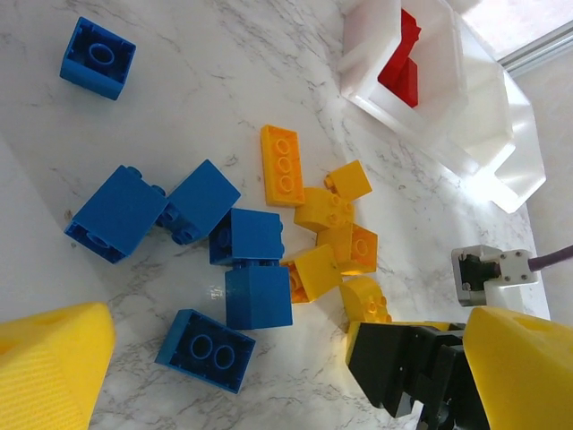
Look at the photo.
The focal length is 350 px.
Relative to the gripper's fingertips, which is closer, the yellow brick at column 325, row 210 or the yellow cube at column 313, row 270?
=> The yellow cube
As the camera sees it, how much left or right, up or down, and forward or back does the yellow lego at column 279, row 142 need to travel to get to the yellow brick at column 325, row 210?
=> Right: 3.8 cm; down: 5.6 cm; forward: 0.1 cm
